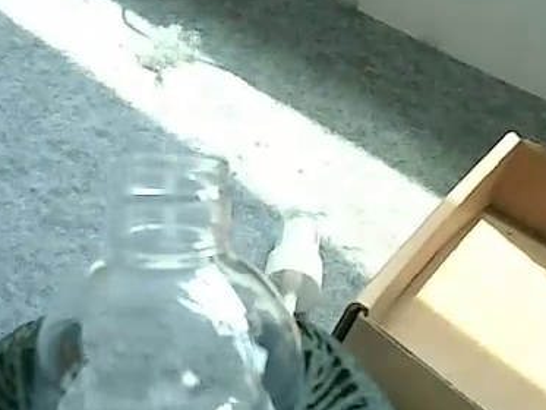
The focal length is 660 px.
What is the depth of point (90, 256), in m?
0.260
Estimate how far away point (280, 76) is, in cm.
38.3
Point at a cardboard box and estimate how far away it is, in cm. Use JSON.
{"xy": [496, 331], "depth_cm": 26.7}
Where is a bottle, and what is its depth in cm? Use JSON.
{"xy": [169, 365], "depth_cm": 10.5}
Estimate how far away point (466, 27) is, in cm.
42.3
